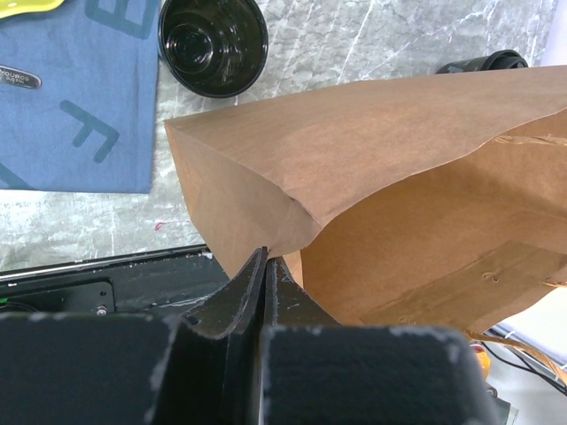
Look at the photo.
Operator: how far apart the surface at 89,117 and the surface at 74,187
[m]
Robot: I get 0.07 m.
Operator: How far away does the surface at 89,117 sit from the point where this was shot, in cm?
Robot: Roughly 33 cm.
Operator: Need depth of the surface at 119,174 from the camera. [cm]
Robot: I'd say 36 cm.
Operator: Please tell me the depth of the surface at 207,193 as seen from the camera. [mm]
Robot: That's 238 mm.
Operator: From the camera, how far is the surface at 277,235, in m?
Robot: It's roughly 0.14 m from the lens.
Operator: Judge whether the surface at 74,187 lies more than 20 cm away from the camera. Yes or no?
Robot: Yes
